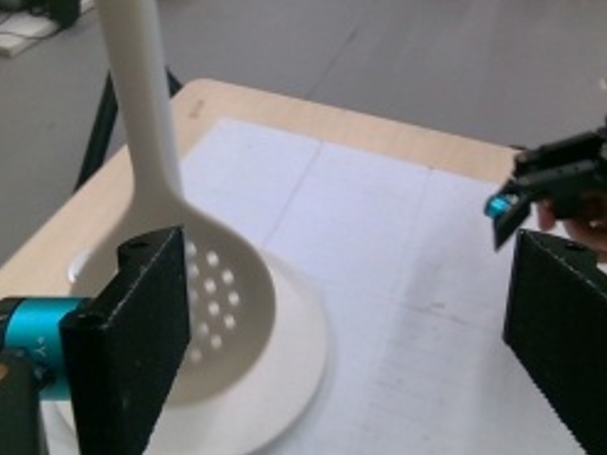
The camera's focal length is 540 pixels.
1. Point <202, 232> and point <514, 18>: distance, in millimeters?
I get 2540 millimeters.
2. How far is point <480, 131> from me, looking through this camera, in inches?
That's 69.4 inches.
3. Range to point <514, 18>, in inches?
The depth is 94.9 inches.
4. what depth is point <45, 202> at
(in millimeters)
It's about 1438 millimeters away.
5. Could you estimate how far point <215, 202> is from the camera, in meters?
Roughly 0.529 meters.
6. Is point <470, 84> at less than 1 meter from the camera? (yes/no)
no
